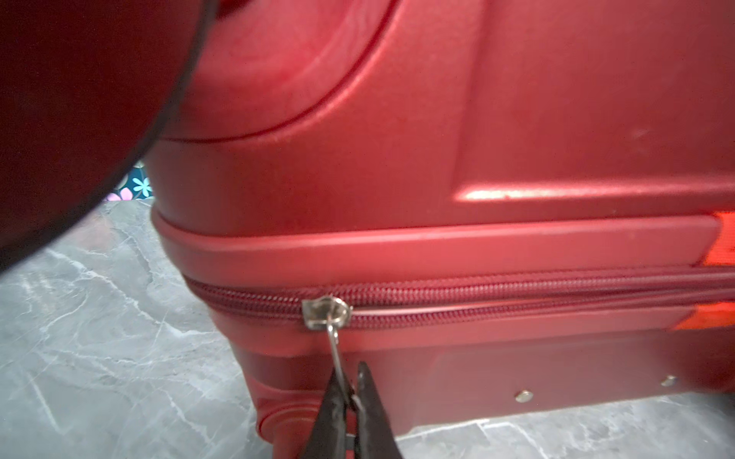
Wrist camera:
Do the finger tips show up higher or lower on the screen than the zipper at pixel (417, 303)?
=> The finger tips are lower in the picture.
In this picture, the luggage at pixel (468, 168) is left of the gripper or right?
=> It's right for the luggage at pixel (468, 168).
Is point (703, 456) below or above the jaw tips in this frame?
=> Point (703, 456) appears below the jaw tips in the frame.
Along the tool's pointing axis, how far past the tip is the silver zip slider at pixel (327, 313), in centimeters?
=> The silver zip slider at pixel (327, 313): 0.5 centimeters.
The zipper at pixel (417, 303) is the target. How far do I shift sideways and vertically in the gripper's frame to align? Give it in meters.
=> You'd move 0.024 meters right and 0.025 meters up.
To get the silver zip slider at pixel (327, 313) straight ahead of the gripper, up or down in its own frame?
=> Move up.
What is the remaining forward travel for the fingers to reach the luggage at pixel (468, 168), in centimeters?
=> I'd say 1.1 centimeters.
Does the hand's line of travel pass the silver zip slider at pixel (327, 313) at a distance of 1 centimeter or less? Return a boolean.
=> False
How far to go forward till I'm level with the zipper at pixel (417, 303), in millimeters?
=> Around 10 millimeters to go.
